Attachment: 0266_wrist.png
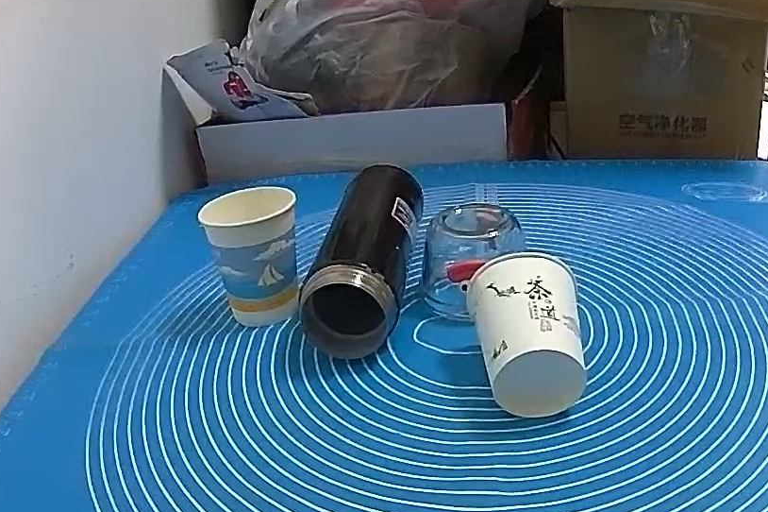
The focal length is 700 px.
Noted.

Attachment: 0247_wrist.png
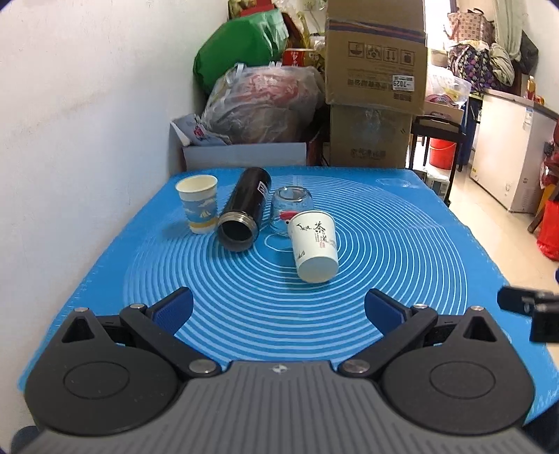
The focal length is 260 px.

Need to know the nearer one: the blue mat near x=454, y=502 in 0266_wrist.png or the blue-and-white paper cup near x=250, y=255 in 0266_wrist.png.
The blue mat is nearer the lens.
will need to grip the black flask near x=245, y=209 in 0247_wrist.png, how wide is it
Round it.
That'd be about 0.06 metres.
